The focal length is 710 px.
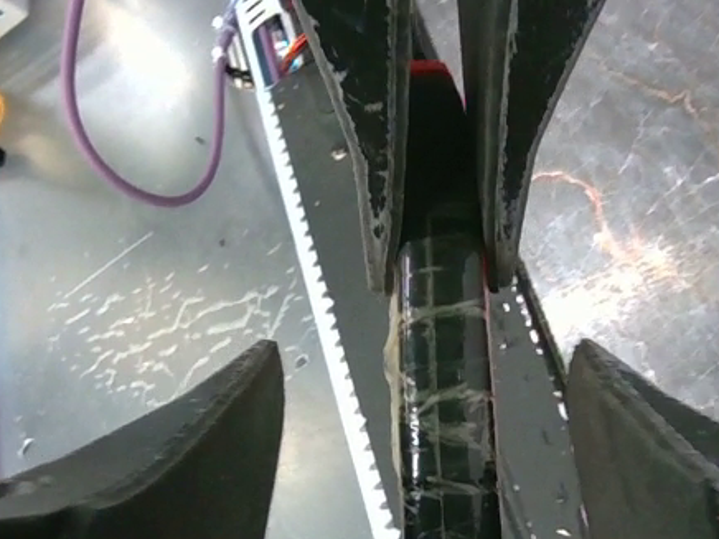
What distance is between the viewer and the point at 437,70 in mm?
134

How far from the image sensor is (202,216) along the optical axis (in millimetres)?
522

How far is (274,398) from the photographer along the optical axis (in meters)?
0.14

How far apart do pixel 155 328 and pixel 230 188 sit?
0.11 meters

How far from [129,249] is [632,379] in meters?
0.50

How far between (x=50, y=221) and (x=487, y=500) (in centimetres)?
59.0

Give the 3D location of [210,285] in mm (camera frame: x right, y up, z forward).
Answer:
(-101, -11, 503)

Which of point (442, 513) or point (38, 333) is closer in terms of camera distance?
point (442, 513)

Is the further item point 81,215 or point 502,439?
point 81,215

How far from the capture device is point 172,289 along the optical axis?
52.4 cm

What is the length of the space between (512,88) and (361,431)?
0.33 metres

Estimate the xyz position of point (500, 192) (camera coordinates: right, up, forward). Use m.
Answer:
(0.025, 0.014, 0.124)

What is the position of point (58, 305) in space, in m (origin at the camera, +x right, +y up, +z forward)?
(-0.238, -0.029, 0.596)

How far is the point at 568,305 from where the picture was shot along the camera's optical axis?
35.8cm

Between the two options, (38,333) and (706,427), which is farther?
(38,333)

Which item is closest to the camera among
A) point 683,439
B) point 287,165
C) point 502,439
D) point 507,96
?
point 683,439

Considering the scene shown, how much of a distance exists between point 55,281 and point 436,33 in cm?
37.0

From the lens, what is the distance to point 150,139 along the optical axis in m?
0.57

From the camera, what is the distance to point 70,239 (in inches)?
23.85

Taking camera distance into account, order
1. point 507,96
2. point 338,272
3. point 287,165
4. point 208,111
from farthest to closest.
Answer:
point 208,111 > point 287,165 > point 338,272 > point 507,96

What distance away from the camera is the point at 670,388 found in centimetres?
32.1

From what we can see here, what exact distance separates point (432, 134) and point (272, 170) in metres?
0.37

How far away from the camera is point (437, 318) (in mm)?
126
